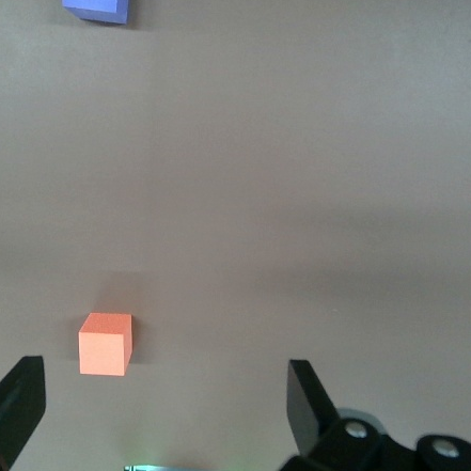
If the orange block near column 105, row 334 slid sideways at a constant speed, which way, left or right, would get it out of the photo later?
Right.
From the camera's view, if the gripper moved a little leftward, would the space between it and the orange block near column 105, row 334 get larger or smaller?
Smaller.
